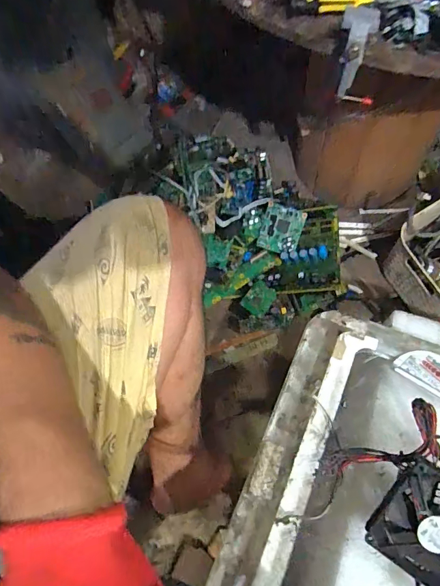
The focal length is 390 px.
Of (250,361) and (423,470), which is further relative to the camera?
(250,361)

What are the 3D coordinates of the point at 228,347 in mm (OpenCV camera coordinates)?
(23, 122, 810)

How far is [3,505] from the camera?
200 mm

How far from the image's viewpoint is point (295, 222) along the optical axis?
0.807m

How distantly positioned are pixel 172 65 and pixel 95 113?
0.444 m

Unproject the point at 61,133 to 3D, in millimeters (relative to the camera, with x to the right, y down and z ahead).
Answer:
(-382, -384, 1057)

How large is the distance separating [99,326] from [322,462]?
0.859ft

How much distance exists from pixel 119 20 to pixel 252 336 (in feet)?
3.144

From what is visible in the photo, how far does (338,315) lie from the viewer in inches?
18.45

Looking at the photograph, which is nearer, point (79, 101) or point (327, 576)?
point (327, 576)

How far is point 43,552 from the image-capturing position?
0.186 meters

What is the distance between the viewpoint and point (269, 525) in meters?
0.367

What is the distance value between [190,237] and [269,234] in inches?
18.19

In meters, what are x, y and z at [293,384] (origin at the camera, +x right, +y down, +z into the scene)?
(0.088, 0.111, 0.442)

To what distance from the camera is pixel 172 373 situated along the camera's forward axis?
0.437 metres

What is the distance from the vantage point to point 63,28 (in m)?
1.211

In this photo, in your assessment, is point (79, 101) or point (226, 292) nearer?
point (226, 292)

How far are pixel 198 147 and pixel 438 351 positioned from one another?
780 millimetres

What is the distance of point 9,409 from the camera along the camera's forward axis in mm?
235

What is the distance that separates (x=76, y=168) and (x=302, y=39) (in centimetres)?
81.2

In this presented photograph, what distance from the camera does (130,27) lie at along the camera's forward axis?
119.4 cm

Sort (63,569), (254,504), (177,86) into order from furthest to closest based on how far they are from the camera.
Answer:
(177,86), (254,504), (63,569)

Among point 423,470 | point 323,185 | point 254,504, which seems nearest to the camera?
point 423,470
